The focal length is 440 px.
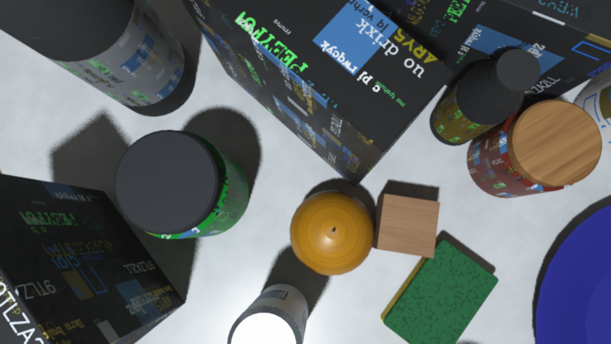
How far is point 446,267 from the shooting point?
408mm

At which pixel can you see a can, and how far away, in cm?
[272, 318], 30.5 cm

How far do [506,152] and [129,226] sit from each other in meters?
0.365

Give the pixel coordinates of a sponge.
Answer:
(439,297)

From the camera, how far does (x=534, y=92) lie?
39.1 centimetres

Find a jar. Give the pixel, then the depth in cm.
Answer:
[536,150], 33.8 cm

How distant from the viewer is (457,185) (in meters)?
0.444

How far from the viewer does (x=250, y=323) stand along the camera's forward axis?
0.305 m

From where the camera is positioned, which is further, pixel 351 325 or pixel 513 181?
pixel 351 325

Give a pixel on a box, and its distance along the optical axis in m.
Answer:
(325, 72), 0.243 m

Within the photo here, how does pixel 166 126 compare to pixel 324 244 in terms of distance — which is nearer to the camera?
pixel 324 244

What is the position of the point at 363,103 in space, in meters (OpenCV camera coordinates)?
(0.032, -0.038, 0.240)

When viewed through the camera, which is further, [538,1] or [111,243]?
[111,243]

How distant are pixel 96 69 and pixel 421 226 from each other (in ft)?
0.971

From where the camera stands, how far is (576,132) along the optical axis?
1.109 ft

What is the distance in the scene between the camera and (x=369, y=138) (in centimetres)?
23.7

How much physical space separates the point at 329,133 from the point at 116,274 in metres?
0.209

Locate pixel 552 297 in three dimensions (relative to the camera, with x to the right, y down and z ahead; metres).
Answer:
(0.230, 0.118, 0.409)

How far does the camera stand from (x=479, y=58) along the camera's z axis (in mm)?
376

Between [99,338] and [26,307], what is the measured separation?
5.4cm

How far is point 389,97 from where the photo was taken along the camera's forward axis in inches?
9.43
